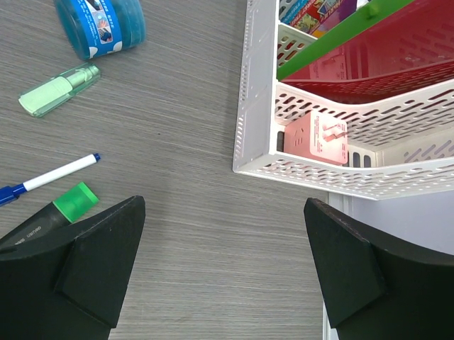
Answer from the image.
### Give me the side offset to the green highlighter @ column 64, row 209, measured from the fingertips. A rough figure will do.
Left 6 in.

